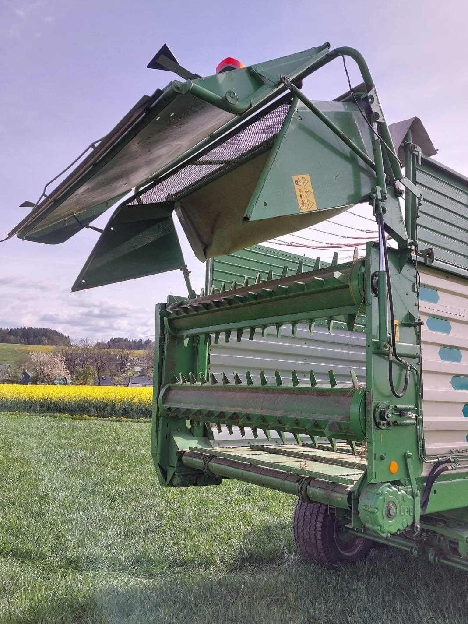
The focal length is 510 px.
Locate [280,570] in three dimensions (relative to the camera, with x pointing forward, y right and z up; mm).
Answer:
(3524, 315, -1756)

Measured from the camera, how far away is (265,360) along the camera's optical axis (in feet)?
14.0

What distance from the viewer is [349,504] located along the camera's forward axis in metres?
2.09

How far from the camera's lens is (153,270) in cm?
367

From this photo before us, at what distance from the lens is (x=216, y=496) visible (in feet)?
18.5

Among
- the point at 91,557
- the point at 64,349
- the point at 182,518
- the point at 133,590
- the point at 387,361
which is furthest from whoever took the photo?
the point at 64,349

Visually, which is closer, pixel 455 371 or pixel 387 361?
pixel 387 361

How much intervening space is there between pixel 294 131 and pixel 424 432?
1.55 meters

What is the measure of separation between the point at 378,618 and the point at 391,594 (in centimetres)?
44

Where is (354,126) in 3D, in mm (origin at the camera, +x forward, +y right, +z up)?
(2474, 583, 893)

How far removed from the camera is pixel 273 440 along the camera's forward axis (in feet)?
12.8

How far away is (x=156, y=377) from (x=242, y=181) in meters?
1.40

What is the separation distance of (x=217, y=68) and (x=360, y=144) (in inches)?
29.8

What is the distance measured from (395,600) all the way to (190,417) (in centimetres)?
169

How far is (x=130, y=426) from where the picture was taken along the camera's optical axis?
47.1 ft

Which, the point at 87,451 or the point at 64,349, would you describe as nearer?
the point at 87,451

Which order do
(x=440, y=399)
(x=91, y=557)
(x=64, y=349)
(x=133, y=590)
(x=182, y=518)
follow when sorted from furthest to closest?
(x=64, y=349) > (x=182, y=518) > (x=91, y=557) > (x=133, y=590) > (x=440, y=399)

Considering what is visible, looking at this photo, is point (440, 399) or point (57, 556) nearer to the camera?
point (440, 399)

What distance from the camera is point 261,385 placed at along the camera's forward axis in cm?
267

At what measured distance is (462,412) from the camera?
2796 millimetres

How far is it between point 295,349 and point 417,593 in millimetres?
2011

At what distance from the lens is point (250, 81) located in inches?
85.7

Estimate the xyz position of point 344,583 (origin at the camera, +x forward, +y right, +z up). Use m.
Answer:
(3.33, 0.71, -1.75)
